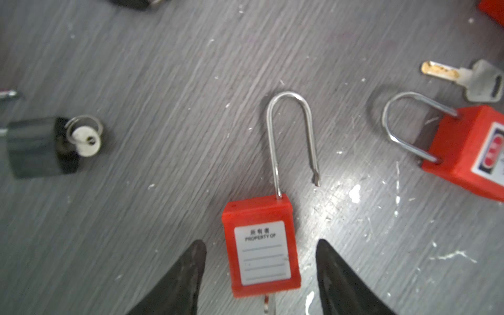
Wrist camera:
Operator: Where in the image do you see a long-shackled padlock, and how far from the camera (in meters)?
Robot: <261, 208>, 0.097 meters
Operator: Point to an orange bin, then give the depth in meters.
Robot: orange bin not found
